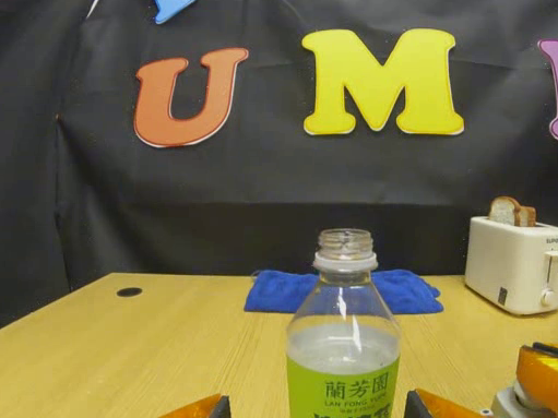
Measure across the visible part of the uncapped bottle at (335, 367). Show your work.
Physical size ≈ 5.3 cm
Edges: (286, 367), (398, 367)
Apparent size = 398 - 286 = 112 px
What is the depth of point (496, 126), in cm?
59.8
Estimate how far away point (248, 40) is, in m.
0.640
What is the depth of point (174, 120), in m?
0.677
